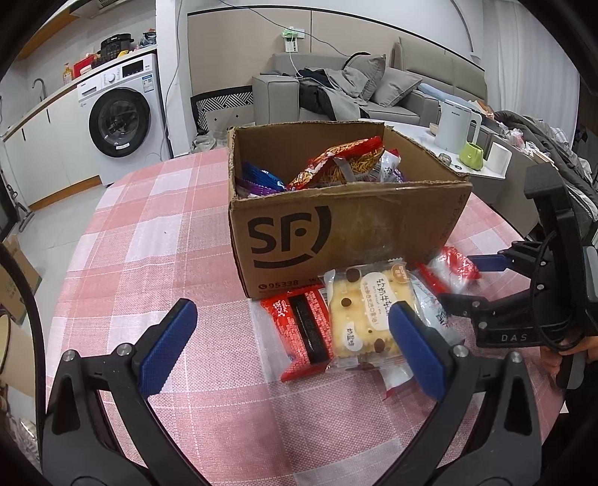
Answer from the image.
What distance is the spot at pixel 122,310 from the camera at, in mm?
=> around 215mm
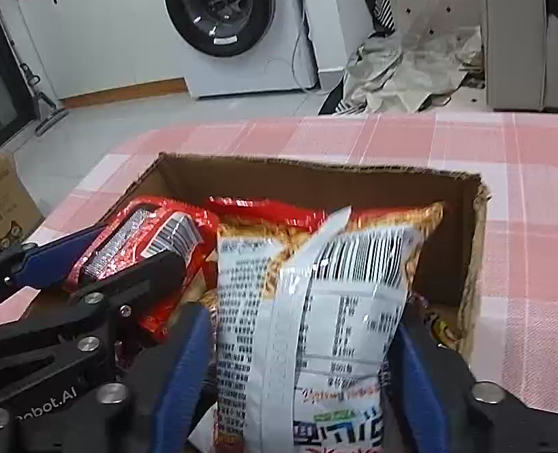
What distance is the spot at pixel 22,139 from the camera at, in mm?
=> around 2457mm
